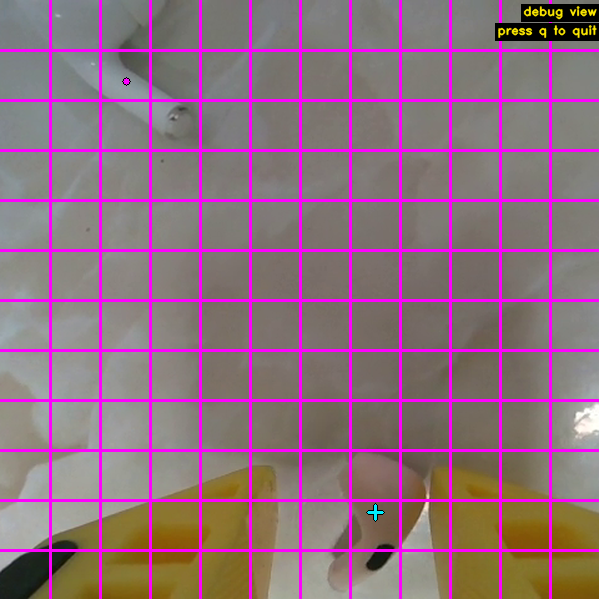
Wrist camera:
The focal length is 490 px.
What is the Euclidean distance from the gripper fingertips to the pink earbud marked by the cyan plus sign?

0.006 m

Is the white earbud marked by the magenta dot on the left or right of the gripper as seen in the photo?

left

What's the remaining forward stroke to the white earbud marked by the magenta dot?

0.024 m

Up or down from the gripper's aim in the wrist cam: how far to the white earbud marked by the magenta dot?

up: 0.071 m

